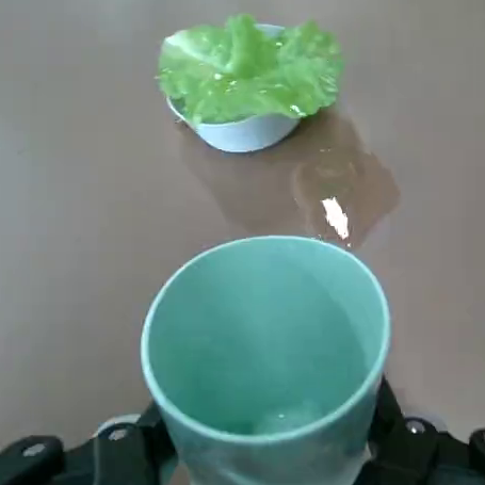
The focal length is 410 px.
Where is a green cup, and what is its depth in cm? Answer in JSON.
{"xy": [265, 336], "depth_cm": 15.5}
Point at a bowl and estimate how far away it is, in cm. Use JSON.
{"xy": [258, 132], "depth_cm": 31.6}
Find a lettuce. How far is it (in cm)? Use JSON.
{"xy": [230, 74], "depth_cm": 31.3}
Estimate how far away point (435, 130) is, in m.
0.32
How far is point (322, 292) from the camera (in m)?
0.14
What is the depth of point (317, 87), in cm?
28.3
